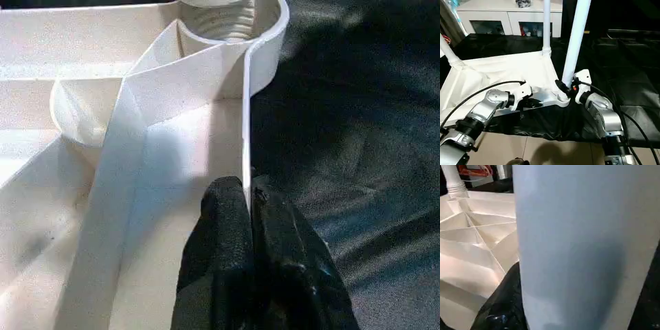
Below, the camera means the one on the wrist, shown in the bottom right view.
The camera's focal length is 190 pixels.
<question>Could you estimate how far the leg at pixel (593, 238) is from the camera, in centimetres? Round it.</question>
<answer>5 cm</answer>
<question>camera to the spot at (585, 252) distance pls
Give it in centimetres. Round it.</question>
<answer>5 cm</answer>
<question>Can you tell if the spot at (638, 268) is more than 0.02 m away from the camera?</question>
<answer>yes</answer>
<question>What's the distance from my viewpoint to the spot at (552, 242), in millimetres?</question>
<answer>49 mm</answer>
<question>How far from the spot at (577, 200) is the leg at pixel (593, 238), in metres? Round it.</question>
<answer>0.01 m</answer>
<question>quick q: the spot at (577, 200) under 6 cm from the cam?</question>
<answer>yes</answer>
